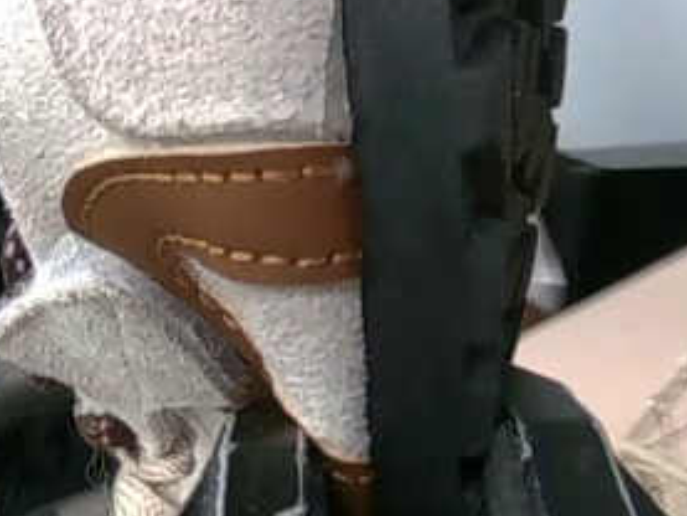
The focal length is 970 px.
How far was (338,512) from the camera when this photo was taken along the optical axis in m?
0.080

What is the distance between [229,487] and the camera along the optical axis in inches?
2.86

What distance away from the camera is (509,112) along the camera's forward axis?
2.83 inches

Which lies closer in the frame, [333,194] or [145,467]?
[333,194]

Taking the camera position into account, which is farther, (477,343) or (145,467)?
(145,467)

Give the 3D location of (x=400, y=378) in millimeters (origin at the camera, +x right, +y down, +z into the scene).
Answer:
(4, 9, 75)

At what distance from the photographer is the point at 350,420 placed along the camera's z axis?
7.8 cm

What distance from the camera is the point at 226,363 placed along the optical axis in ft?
0.294

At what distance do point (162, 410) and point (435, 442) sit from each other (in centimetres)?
3.7

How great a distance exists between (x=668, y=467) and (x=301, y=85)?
199 mm

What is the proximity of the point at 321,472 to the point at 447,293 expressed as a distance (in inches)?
0.70

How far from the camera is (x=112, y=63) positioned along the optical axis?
0.076 meters

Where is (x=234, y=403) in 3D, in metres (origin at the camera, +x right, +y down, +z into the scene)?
(-0.011, 0.014, 0.092)

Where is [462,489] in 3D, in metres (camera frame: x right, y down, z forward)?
(0.009, 0.019, 0.077)

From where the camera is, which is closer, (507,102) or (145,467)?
(507,102)

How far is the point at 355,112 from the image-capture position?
0.239ft

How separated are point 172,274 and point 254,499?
22mm

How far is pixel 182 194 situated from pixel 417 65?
22 mm

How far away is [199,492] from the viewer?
74mm

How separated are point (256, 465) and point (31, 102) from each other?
3.5 centimetres

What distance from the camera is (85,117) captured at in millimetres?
78
